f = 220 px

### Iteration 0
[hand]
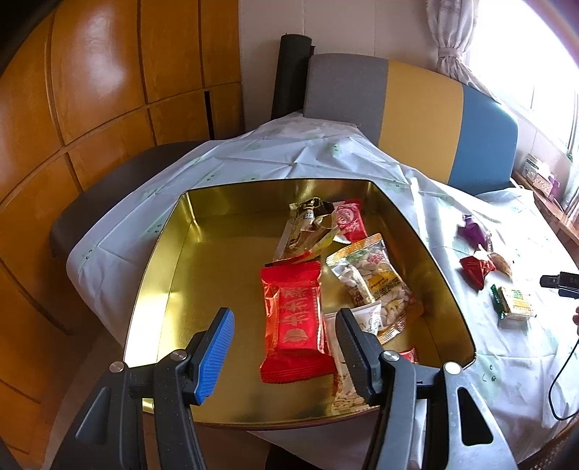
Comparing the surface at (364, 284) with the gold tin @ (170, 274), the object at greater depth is the gold tin @ (170, 274).
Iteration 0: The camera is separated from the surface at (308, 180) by two hundred ninety millimetres.

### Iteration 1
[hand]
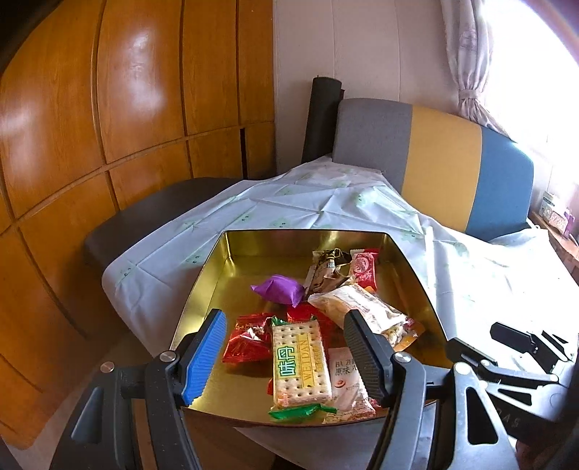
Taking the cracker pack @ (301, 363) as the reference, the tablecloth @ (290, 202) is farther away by three hundred fifty-five millimetres.
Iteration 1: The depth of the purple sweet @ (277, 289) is two hundred sixty-three millimetres.
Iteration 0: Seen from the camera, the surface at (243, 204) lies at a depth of three hundred four millimetres.
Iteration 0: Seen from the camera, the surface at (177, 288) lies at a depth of two hundred twenty-five millimetres.
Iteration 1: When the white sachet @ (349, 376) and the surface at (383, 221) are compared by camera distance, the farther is the surface at (383, 221).
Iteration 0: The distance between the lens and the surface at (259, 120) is one thousand two hundred seventy-five millimetres.
